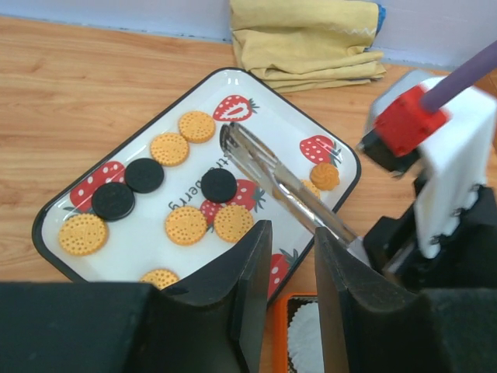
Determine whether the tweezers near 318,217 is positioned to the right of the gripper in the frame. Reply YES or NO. YES
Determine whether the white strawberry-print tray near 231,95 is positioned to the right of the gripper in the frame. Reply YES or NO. NO
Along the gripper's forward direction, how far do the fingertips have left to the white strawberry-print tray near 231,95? Close to 343 mm.
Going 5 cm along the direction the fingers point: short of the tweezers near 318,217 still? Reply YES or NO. NO
